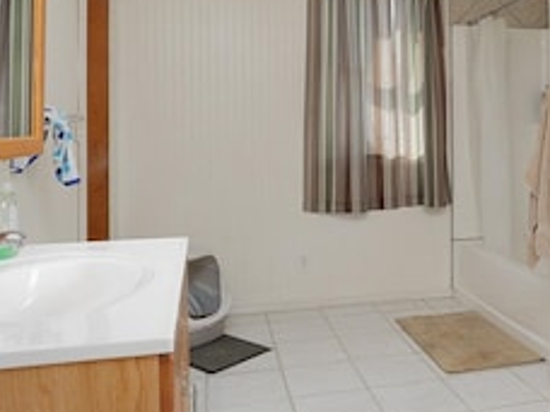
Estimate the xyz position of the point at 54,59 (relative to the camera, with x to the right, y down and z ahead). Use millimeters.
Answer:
(-792, -566, 2440)

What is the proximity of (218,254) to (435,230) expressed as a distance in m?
1.41

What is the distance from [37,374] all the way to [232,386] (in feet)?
6.42

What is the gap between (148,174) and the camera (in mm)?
3850

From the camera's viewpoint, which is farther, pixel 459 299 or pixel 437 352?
pixel 459 299

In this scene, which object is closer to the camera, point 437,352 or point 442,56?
point 437,352

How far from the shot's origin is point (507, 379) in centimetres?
278

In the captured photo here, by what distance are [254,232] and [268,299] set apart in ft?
1.43

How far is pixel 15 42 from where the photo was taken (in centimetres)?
174

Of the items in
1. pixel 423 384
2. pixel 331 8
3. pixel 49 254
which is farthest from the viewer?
pixel 331 8

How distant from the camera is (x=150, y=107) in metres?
3.79

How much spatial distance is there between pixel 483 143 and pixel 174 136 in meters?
1.97

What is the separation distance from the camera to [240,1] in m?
3.75

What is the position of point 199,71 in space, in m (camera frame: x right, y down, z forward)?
(-0.42, -0.83, 3.78)

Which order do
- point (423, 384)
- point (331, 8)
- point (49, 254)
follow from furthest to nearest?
point (331, 8), point (423, 384), point (49, 254)

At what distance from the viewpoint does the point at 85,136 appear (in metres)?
3.28

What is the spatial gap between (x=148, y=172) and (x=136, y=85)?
52 cm

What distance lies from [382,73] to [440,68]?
0.40 meters

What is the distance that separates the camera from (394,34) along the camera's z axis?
3746mm

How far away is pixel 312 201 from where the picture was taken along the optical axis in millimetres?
3906

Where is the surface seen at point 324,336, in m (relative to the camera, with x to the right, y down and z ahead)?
(0.31, 0.69, 3.50)

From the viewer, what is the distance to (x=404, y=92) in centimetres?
381

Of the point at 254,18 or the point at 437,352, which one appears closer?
the point at 437,352
